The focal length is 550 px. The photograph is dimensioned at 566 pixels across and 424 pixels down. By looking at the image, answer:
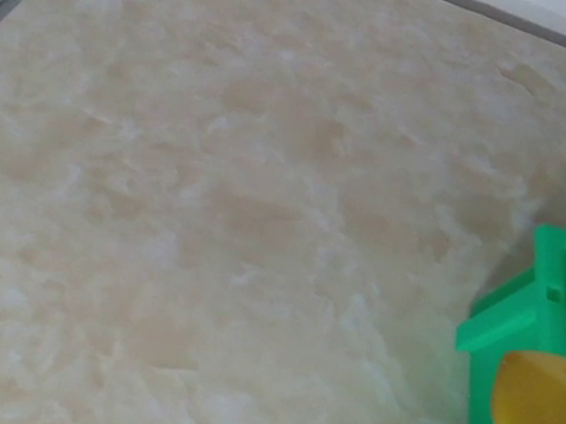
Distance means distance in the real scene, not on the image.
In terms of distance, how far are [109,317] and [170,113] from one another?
139mm

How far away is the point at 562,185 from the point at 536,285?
0.165 meters

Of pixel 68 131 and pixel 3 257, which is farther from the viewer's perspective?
pixel 68 131

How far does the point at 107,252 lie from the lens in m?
0.293

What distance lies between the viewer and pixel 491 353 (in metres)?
0.291

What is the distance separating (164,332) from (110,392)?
1.52 inches

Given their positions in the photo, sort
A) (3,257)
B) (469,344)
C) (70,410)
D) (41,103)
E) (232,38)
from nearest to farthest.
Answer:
(70,410) → (3,257) → (469,344) → (41,103) → (232,38)

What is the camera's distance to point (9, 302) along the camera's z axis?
0.267m

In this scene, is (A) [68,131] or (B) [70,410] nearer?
(B) [70,410]

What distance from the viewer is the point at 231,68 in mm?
378

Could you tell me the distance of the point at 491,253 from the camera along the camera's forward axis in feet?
1.149

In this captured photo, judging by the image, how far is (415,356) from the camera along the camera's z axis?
1.003 ft

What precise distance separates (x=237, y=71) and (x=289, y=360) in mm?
200

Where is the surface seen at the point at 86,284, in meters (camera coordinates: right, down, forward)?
(-0.103, 0.038, 0.281)

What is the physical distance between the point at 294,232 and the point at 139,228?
8.9 centimetres

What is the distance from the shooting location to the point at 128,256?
29.4 centimetres

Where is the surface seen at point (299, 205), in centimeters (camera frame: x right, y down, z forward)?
(0.9, -0.5, 33.6)

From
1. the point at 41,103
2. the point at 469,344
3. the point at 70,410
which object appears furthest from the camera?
the point at 41,103

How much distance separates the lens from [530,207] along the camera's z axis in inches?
14.77

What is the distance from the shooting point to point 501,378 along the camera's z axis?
100 millimetres

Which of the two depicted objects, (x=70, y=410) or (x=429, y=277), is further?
(x=429, y=277)

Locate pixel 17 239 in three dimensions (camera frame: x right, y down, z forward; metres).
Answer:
(-0.144, 0.015, 0.283)

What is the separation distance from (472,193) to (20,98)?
0.297 metres
